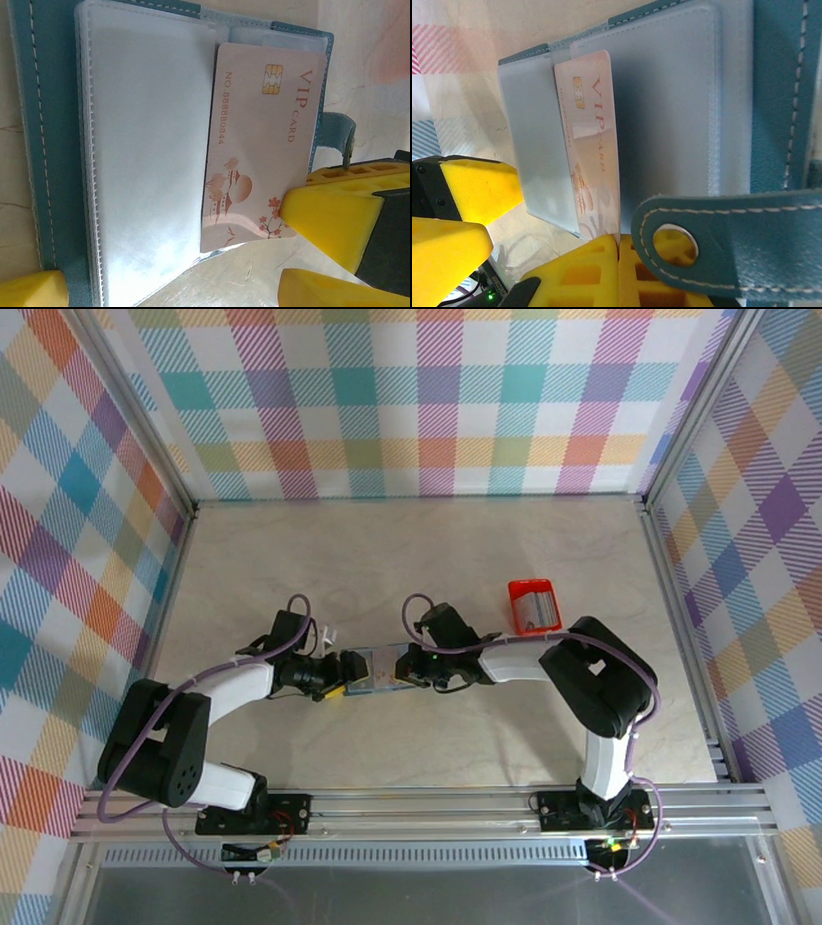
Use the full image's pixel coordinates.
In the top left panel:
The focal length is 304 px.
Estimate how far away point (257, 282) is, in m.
0.19
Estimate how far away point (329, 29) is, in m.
0.17
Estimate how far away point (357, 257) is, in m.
0.12
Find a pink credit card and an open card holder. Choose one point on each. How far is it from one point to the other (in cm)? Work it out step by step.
Pink credit card: pixel (258, 139), depth ≈ 12.2 cm
Open card holder: pixel (53, 139), depth ≈ 7.7 cm
Difference across the image ≈ 6.6 cm
Depth difference = 12.2 − 7.7 = 4.5 cm
Straight-line distance = √(difference across the image² + depth difference²) = √(6.6² + 4.5²) = 8.0 cm
